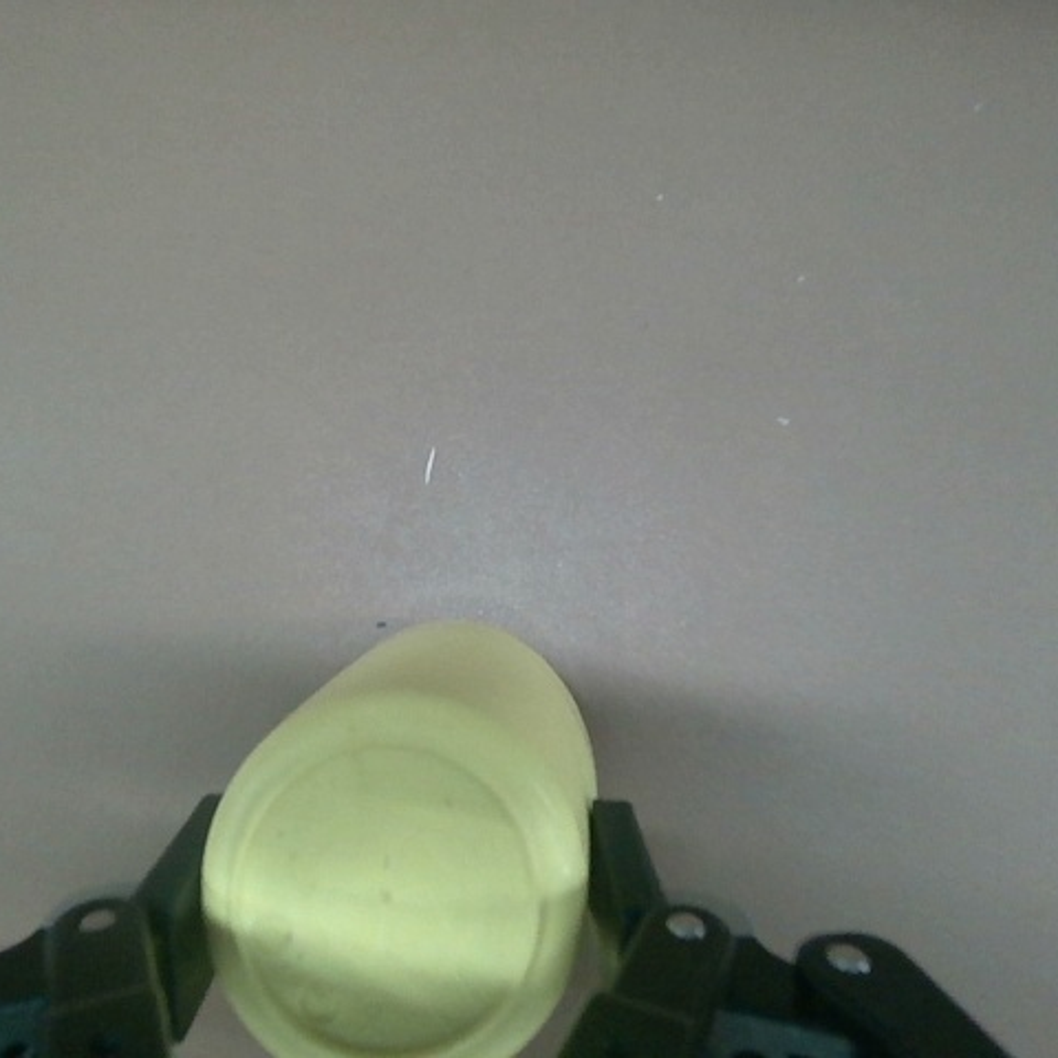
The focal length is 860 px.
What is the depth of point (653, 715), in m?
0.215
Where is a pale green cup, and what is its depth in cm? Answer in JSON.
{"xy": [397, 847], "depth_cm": 12.1}
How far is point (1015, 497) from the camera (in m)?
0.218
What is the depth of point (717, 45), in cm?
23.8
